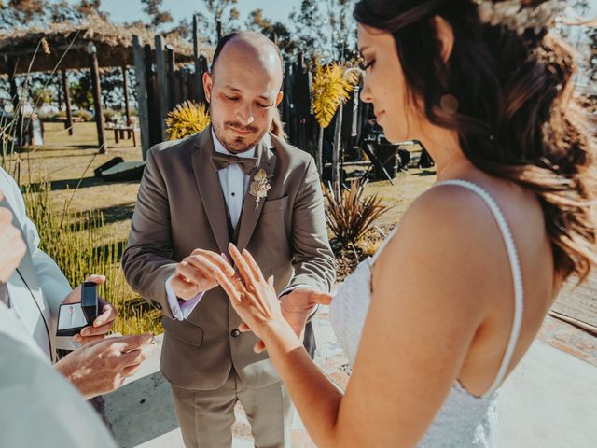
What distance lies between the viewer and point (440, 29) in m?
0.94

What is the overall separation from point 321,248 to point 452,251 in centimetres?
129

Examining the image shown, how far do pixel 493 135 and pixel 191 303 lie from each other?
4.64ft

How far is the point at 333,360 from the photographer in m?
3.28

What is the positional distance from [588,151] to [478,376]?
0.63 metres

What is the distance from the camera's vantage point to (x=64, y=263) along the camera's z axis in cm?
325

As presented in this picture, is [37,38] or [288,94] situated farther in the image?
[37,38]

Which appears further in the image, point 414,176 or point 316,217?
point 414,176

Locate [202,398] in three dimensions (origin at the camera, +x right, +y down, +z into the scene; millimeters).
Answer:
(-470, 855, 2078)

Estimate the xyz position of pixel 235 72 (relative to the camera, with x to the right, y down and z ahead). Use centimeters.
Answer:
(-29, -70, 195)

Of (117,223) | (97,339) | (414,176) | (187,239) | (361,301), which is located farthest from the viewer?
(414,176)

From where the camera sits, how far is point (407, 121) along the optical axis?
3.63ft

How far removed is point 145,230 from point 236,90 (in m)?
0.78

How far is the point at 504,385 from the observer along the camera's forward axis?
304 centimetres

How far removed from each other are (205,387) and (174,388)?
0.23 m

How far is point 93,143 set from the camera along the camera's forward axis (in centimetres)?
1641

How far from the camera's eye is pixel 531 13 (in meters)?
0.92

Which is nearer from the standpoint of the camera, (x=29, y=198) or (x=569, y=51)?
(x=569, y=51)

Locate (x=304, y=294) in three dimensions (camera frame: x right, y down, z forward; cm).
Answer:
(3, 29, 176)

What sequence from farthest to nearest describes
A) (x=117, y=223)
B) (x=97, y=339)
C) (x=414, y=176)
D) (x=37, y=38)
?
(x=37, y=38), (x=414, y=176), (x=117, y=223), (x=97, y=339)

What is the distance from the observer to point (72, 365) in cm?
138

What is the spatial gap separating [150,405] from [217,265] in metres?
1.89

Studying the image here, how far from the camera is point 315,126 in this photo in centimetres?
906
